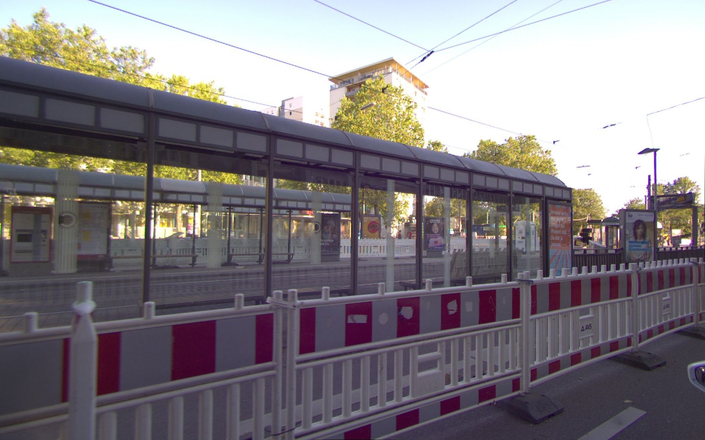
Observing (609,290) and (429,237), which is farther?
(429,237)

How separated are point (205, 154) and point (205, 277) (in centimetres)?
620

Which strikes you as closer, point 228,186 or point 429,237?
point 228,186

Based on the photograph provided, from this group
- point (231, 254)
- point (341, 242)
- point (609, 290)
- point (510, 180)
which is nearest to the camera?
point (609, 290)

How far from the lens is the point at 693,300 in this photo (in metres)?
5.56

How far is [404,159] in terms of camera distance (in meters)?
6.13

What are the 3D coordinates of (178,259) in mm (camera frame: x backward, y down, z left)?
(-13620, 1338, 6650)

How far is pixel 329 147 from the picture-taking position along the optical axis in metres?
5.29

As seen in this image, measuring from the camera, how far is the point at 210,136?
426 cm

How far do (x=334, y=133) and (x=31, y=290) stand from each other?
27.5ft

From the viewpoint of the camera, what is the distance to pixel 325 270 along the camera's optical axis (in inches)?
537

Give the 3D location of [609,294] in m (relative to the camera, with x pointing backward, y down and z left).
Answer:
(-4.04, 0.77, -2.84)

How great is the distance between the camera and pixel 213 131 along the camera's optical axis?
14.1 ft

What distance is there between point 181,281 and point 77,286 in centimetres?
233

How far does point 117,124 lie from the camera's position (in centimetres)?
374

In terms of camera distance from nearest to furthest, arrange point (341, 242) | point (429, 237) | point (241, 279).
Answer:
point (241, 279) < point (341, 242) < point (429, 237)

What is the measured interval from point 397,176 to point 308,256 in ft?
8.14

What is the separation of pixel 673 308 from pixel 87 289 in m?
11.7

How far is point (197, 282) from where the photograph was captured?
10.2m

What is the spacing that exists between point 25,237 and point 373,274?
34.1 feet

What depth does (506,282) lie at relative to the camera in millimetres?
7850

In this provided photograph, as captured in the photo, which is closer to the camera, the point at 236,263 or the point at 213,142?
the point at 213,142

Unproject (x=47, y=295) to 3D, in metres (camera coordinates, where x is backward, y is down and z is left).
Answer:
(-8.00, 1.55, 6.81)
